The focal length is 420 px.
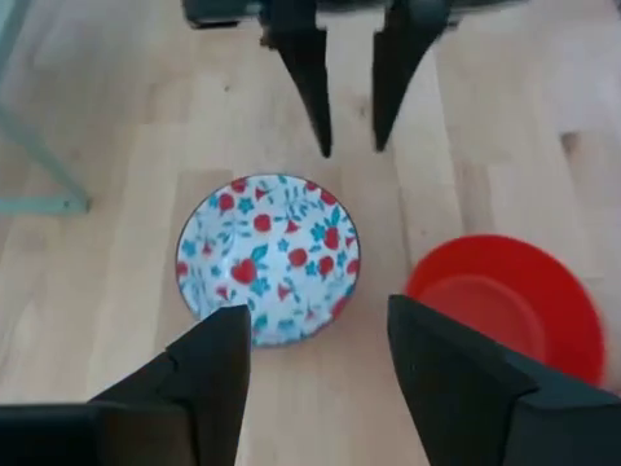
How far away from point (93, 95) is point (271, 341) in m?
0.301

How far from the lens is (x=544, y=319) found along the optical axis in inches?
11.47

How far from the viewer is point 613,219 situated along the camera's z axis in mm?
341

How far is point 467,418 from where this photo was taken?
2.80 inches

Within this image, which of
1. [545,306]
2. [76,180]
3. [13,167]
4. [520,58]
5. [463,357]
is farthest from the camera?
[520,58]

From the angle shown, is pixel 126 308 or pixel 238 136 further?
pixel 238 136

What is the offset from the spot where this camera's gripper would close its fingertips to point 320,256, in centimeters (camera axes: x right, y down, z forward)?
(0.5, -0.4, 17.8)

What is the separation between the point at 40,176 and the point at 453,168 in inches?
14.09

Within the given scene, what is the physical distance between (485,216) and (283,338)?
188mm

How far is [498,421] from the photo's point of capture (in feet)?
0.207

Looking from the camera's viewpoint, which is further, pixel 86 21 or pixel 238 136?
pixel 86 21

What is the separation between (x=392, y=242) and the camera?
0.331m

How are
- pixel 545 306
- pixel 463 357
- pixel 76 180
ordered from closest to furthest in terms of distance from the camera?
1. pixel 463 357
2. pixel 545 306
3. pixel 76 180

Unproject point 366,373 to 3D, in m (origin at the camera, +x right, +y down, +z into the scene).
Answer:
(0.038, 0.097, 0.290)

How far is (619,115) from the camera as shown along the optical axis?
381 millimetres

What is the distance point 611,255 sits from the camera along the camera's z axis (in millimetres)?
328

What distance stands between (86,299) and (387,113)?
0.840ft

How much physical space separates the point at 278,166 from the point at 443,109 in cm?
15.7

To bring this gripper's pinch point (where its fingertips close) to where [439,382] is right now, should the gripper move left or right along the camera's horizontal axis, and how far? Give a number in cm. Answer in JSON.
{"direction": "right", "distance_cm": 2.3}

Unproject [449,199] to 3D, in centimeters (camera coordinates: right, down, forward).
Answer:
(11.1, -2.6, 34.7)

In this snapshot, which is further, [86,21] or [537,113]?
[86,21]

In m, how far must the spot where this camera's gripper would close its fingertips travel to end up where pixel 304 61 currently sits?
0.157

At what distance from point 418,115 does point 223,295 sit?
234mm

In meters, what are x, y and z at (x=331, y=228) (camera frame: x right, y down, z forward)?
(0.014, -0.003, 0.288)

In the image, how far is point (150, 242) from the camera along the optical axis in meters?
0.329

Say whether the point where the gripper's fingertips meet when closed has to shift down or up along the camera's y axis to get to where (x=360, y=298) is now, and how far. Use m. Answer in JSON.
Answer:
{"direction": "down", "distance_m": 0.028}

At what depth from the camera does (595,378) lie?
249 mm
